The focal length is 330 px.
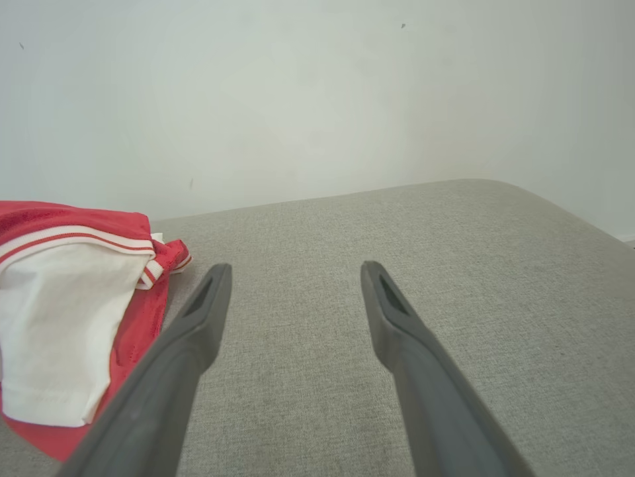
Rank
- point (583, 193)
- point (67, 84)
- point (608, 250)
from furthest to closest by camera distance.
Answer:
point (583, 193), point (67, 84), point (608, 250)

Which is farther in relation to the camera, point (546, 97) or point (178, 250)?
point (546, 97)

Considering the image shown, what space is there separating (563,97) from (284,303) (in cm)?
63.5

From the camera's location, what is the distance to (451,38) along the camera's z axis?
52.4 centimetres

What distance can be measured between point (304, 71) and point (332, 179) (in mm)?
177

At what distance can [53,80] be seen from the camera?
48.2cm

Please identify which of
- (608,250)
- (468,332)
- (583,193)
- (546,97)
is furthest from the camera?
(583,193)

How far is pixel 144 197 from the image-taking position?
57.3cm

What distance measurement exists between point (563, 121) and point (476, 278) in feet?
1.709

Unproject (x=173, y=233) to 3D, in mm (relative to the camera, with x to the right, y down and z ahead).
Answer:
(-171, -6, 378)

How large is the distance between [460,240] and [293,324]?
0.186 metres

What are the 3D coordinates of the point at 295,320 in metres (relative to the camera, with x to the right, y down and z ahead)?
(-0.016, 0.060, 0.229)

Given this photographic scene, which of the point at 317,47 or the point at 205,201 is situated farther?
the point at 205,201

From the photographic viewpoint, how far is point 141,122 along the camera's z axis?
1.711 feet

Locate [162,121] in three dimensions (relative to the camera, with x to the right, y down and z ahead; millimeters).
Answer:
(-251, -188, 525)

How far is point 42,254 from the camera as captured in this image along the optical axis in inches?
7.38

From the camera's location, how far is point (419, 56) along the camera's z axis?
53.0 centimetres

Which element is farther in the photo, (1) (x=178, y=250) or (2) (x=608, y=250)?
(2) (x=608, y=250)

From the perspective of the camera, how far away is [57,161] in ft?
1.733

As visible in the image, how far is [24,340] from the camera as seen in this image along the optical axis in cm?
16.5

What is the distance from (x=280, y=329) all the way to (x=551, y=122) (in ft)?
2.100

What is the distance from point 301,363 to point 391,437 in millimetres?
67

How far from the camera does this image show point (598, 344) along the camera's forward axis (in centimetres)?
19.7
